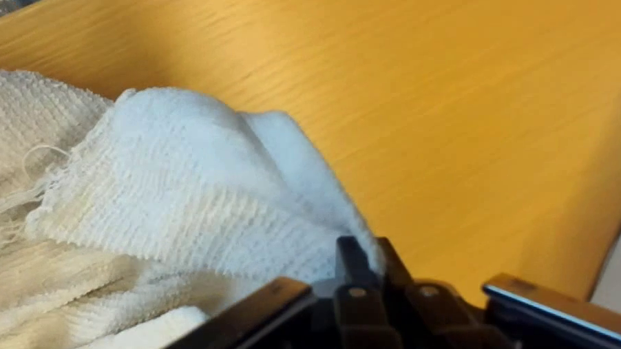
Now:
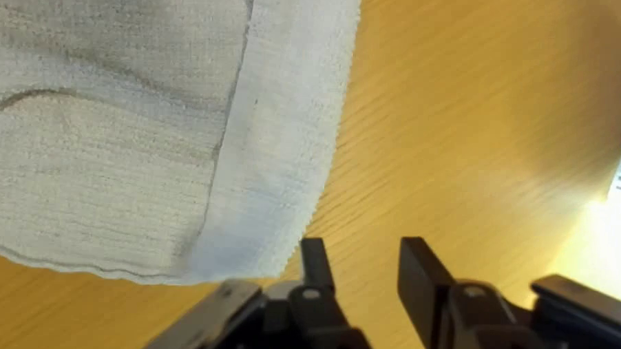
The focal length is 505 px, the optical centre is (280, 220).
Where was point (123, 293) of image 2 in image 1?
out of view
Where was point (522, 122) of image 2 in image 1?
out of view
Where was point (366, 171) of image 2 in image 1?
out of view
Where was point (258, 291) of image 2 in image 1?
on the gripper
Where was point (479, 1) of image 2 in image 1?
hidden
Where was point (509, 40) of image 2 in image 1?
hidden
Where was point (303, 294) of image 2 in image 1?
on the gripper
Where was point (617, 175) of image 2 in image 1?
out of view
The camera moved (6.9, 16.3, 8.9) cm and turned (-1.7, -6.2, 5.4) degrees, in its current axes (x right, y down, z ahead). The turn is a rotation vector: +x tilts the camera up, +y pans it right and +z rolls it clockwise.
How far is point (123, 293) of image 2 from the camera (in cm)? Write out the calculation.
Match in image 1: out of view, so can't triangulate
Estimated depth ≈ 29.7 cm
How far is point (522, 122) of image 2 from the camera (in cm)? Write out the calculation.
Match in image 1: out of view, so can't triangulate
Estimated depth ≈ 31.1 cm
